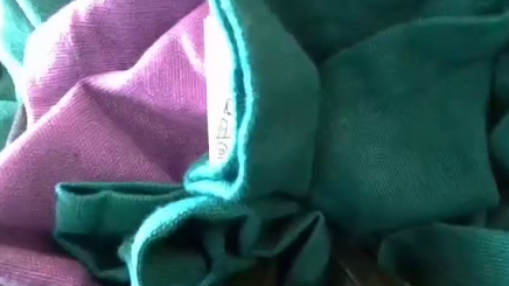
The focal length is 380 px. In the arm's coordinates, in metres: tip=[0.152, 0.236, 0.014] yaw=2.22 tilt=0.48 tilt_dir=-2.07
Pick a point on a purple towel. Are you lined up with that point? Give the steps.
Purple towel: pixel (90, 152)
Where the gripper would land: (302, 256)
Error right in the image ≈ -0.049 m
Error up in the image ≈ 0.027 m
Image right, in the arm's axes = (cos(yaw), sin(yaw)) = (cos(2.22), sin(2.22)) = (-0.605, 0.797)
Image up, in the arm's axes = (-sin(yaw), cos(yaw)) = (-0.797, -0.605)
Move = error right * image right + error up * image up = -0.049 * (-0.605, 0.797) + 0.027 * (-0.797, -0.605) = (0.008, -0.055) m
Goal = tip + move = (0.152, 0.236) + (0.008, -0.055) = (0.160, 0.181) m
Distance to move = sqrt(0.008^2 + (-0.055)^2) = 0.056 m
Lined up (within 0.02 m)? 0.056 >= 0.02, so no
